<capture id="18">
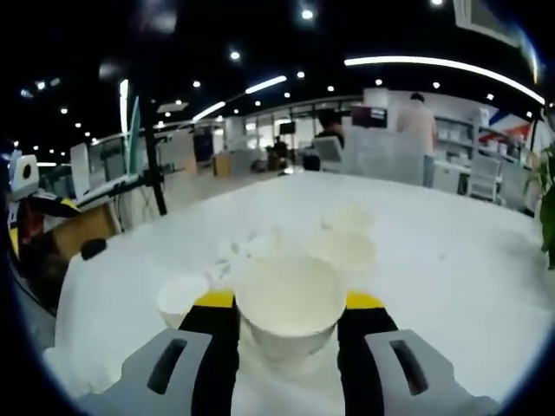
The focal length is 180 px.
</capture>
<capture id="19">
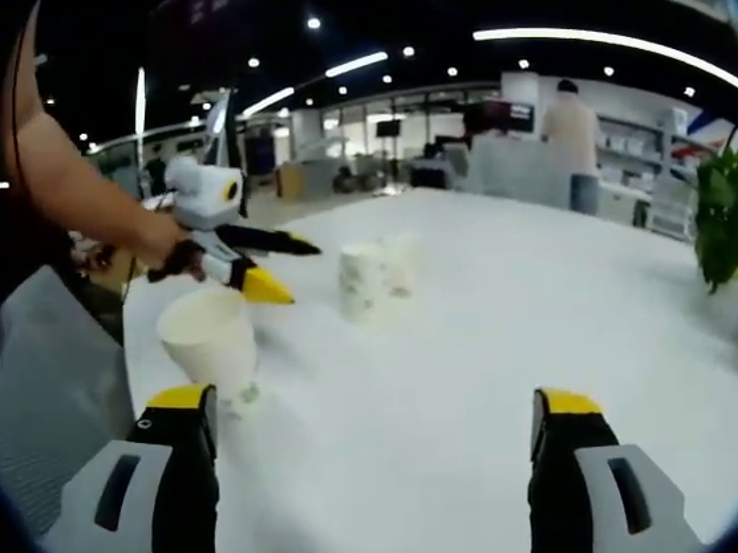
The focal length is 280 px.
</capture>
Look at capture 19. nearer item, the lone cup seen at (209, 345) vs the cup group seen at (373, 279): the lone cup
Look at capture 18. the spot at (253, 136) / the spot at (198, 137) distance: 192 cm
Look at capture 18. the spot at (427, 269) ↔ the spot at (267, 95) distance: 629 cm
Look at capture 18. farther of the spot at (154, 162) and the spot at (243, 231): the spot at (154, 162)
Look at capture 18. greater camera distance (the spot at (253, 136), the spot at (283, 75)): the spot at (253, 136)
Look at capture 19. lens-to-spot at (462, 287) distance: 39 cm
